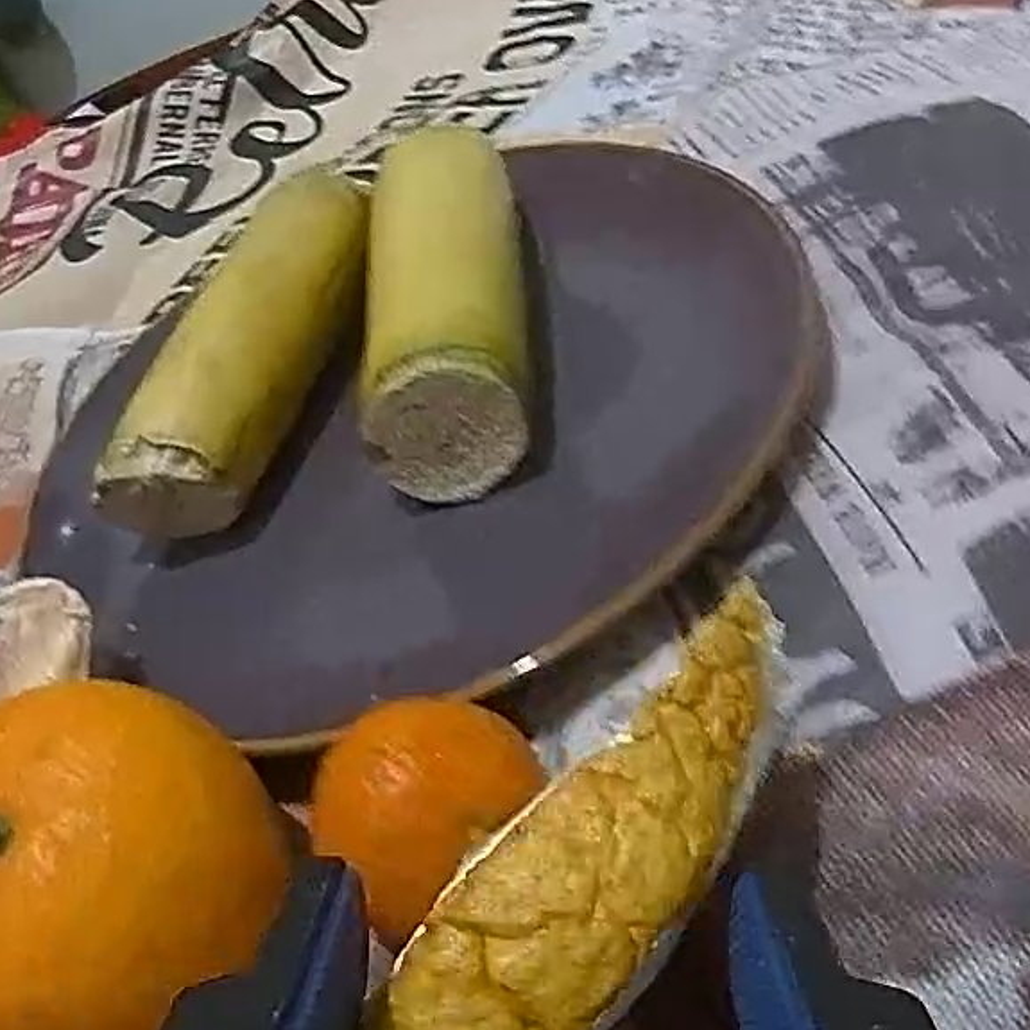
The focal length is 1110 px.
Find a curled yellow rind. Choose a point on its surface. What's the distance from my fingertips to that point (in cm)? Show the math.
Where the fingertips would meet: pixel (548, 933), depth ≈ 12.9 cm
Curled yellow rind: pixel (592, 892), depth ≈ 11.1 cm
Forward = object depth - fingertip depth = 11.1 - 12.9 = -1.8 cm
Right of the fingertips ≈ 0.4 cm
Down from the fingertips ≈ -1.0 cm
Total distance = √(forward² + right² + down²) = √((-1.8)² + 0.4² + (-1.0)²) = 2.1 cm
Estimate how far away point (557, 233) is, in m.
0.270
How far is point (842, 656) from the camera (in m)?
0.177
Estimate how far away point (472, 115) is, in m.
0.396
